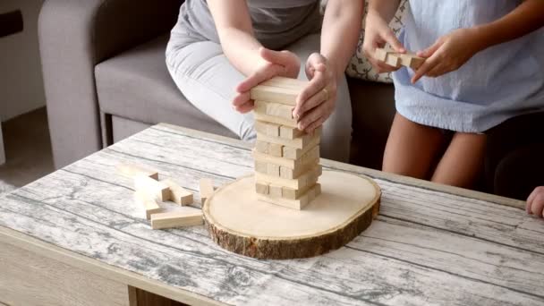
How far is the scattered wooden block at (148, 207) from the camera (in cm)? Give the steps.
Edge pixels: (135, 191), (150, 219)
Physical size ≈ 4.6 cm
Size in the image = √((150 − 135)² + (219 − 191)²) = 32 px
Focal length ≈ 1210 px
Depth = focal length × physical size / size in the image = 1210 × 4.6 / 32 = 173.9 cm
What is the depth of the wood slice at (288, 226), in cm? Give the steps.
Edge pixels: (205, 223), (379, 209)
Physical size ≈ 24.6 cm
Size in the image = √((379 − 205)² + (223 − 209)²) = 175 px
Depth = focal length × physical size / size in the image = 1210 × 24.6 / 175 = 170.1 cm
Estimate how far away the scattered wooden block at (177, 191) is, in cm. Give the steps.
Edge pixels: (161, 182), (193, 201)
Physical size ≈ 5.5 cm
Size in the image = √((193 − 161)² + (201 − 182)²) = 37 px
Depth = focal length × physical size / size in the image = 1210 × 5.5 / 37 = 179.9 cm
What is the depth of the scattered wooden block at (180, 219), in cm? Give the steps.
Edge pixels: (149, 220), (202, 215)
Physical size ≈ 7.6 cm
Size in the image = √((202 − 149)² + (220 − 215)²) = 53 px
Depth = focal length × physical size / size in the image = 1210 × 7.6 / 53 = 173.5 cm
